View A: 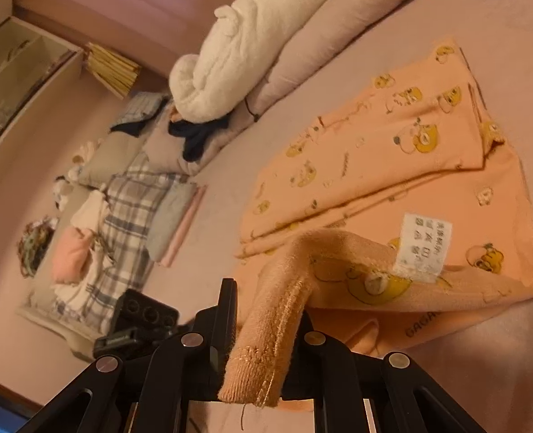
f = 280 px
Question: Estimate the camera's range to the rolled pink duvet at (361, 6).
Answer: 14.9 inches

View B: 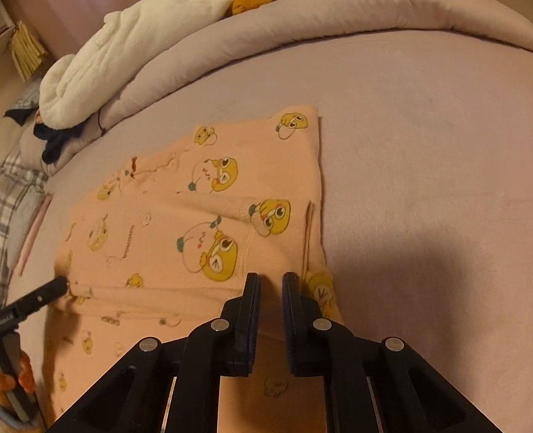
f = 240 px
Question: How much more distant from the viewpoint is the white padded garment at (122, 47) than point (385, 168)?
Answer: 7.1 inches

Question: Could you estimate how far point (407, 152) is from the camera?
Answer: 5.4 inches

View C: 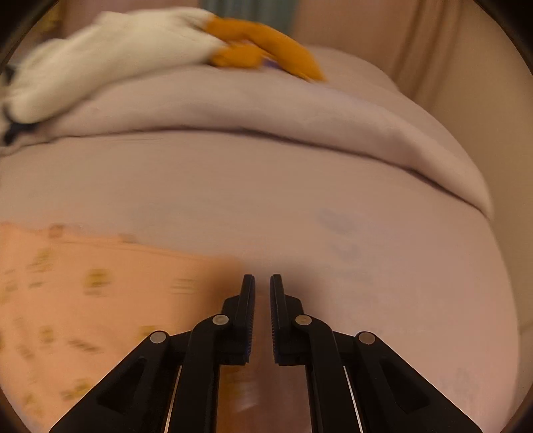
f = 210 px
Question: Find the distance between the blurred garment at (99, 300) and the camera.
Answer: 5.2 inches

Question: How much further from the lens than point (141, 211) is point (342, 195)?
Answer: 2.2 inches

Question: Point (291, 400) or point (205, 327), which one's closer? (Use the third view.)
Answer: Point (205, 327)

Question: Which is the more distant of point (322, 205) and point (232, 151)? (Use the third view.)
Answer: Point (232, 151)

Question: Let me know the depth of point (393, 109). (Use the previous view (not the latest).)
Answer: 6.5 inches

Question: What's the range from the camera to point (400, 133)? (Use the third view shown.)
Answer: 10.1 inches

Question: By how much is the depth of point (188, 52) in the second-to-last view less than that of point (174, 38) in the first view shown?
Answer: 40.5 inches

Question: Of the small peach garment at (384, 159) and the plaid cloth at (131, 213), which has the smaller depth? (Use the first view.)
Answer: The small peach garment

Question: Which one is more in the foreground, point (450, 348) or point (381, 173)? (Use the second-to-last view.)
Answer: Point (450, 348)

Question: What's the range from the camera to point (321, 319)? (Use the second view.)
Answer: 3.2 inches

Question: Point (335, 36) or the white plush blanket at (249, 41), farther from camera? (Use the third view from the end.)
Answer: The white plush blanket at (249, 41)

